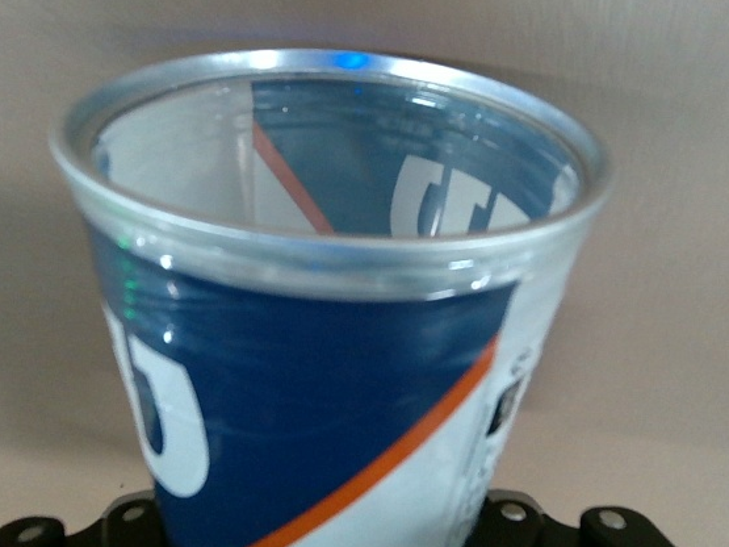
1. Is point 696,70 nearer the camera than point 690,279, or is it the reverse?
Point 696,70
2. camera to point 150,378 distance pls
8.2 cm
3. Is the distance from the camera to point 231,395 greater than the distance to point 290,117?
No
